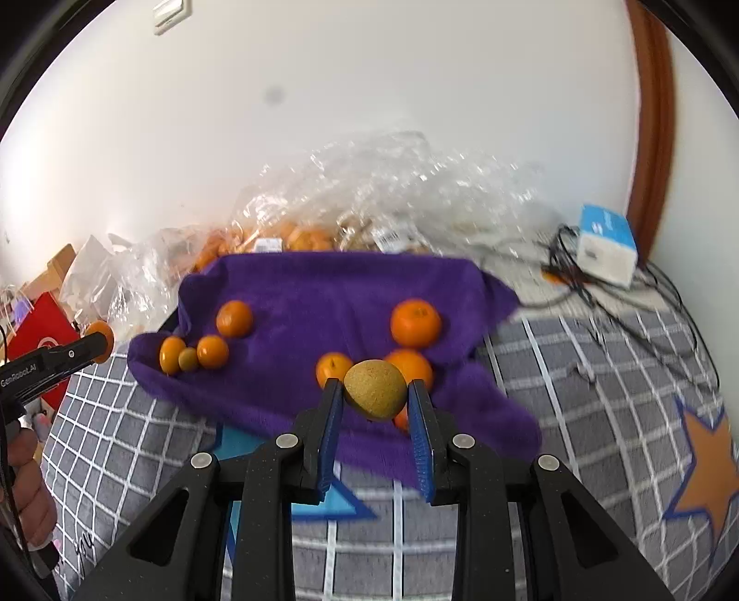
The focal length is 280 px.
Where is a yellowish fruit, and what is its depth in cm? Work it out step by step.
Location: (375, 387)
Endpoints: (350, 369), (402, 408)
Size in the image = √((402 - 350)² + (408 - 369)²) = 65 px
Actual size ≈ 2.7 cm
Distance from the camera = focal length · actual size / size in the image = 280 · 2.7 / 65 = 11.6 cm
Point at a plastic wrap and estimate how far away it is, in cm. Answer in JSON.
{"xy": [383, 193], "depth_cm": 35.8}
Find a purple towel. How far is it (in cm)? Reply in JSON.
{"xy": [314, 303], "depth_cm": 30.6}
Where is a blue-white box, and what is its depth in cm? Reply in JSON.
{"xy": [606, 249], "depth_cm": 26.5}
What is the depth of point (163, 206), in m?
0.443
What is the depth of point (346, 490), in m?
0.166
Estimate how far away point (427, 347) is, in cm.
23.3
